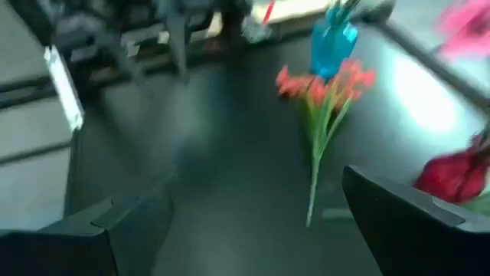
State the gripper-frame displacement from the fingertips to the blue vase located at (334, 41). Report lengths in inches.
right 6.4 in, then up 2.2 in, then forward 15.9 in
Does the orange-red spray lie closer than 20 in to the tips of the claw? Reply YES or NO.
YES
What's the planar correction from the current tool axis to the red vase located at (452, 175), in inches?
right 10.8 in, then down 4.5 in
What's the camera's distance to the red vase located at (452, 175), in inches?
13.2 in
